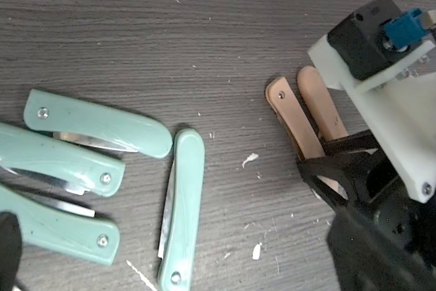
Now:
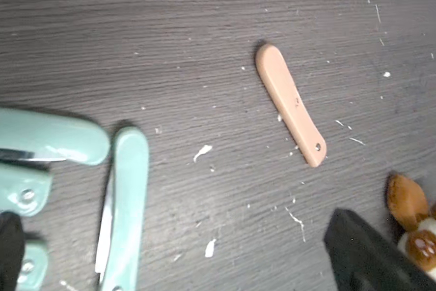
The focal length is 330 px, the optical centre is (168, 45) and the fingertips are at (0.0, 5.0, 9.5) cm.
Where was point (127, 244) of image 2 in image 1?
[185, 234]
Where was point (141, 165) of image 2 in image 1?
[197, 165]
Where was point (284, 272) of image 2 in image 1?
[327, 285]
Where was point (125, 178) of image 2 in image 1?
[184, 174]
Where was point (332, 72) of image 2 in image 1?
[368, 96]
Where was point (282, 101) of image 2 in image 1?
[323, 119]
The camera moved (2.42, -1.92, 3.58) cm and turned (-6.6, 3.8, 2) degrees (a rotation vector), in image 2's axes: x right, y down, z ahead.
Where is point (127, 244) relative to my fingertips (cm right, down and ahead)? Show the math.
Match in image 1: (185, 234)
Lens distortion: small
Without the rotation = (185, 234) rotated by (6.6, -3.8, -2) degrees = (168, 186)
Shift in y = 186 - 244 = -58 px
Pixels from centre = 186 - 45 = 141 px
Depth = (focal length × move down - pixels from centre × move ahead) / shift = (330 × (-1.92) - 141 × 3.58) / (-58) = (-633.6 - 504.78) / (-58) = -1138.38 / (-58) = 19.6 cm
Right of the camera ≈ -2.4 cm
Down from the camera ≈ 11.0 cm
Offset = (right, down, depth) - fingertips = (-2.4, 11.0, 19.6) - (0.0, 5.0, 9.5) = (-2.4, 6.0, 10.1) cm
Would closing now pinch that exact spot? no
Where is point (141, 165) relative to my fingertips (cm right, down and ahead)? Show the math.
Match in image 1: (197, 165)
Lens distortion: small
Without the rotation = (197, 165) rotated by (6.6, -3.8, -2) degrees = (178, 122)
Shift in y = 122 - 165 = -43 px
Pixels from centre = 122 - 45 = 77 px
Depth = (focal length × move down - pixels from centre × move ahead) / shift = (330 × (-1.92) - 77 × 3.58) / (-43) = (-633.6 - 275.66) / (-43) = -909.26 / (-43) = 21.1 cm
Right of the camera ≈ -1.8 cm
Down from the camera ≈ 7.3 cm
Offset = (right, down, depth) - fingertips = (-1.8, 7.3, 21.1) - (0.0, 5.0, 9.5) = (-1.8, 2.3, 11.6) cm
Would closing now pinch that exact spot? no
